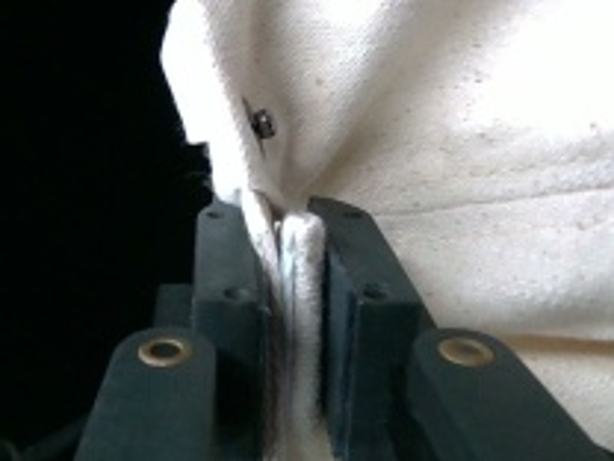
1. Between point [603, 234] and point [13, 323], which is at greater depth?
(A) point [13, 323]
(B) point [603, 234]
(A) point [13, 323]
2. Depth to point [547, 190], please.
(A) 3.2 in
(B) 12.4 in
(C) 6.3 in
(C) 6.3 in
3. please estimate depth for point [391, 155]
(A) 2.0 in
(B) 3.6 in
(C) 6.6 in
(C) 6.6 in
